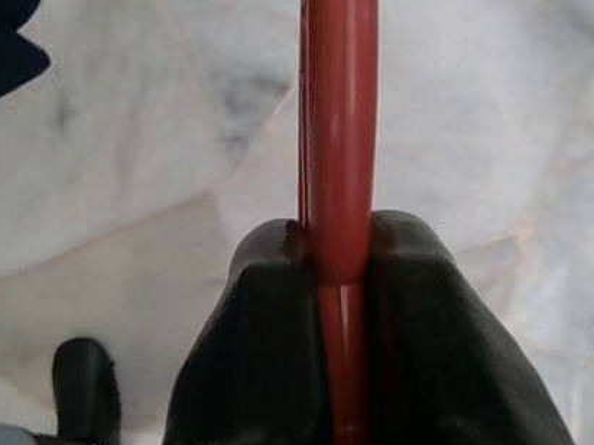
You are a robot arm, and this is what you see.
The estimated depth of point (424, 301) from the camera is 2.7 inches.
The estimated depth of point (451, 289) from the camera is 2.7 inches.
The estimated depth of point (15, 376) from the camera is 24.5 inches.
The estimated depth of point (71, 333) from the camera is 24.8 inches.
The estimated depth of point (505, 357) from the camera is 2.5 inches.
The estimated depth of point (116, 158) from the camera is 25.5 inches.
